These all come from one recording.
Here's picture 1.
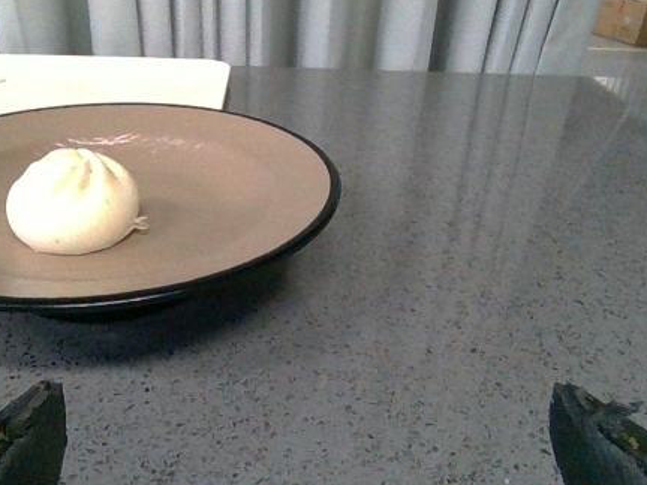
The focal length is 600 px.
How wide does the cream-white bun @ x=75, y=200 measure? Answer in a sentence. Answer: To fit around the cream-white bun @ x=75, y=200, the fingers should spread 5.8 centimetres.
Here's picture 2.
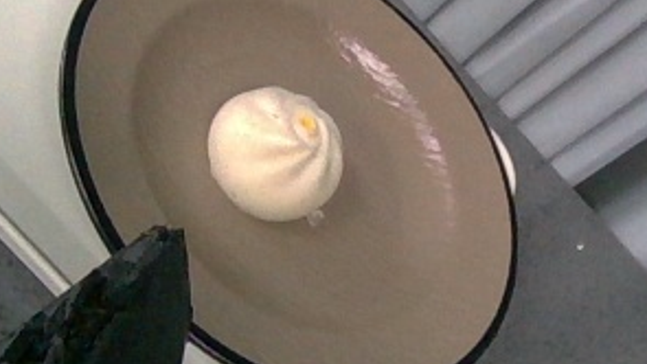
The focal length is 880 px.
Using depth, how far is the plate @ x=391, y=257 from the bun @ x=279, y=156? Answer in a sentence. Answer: The distance from the plate @ x=391, y=257 to the bun @ x=279, y=156 is 7.6 centimetres.
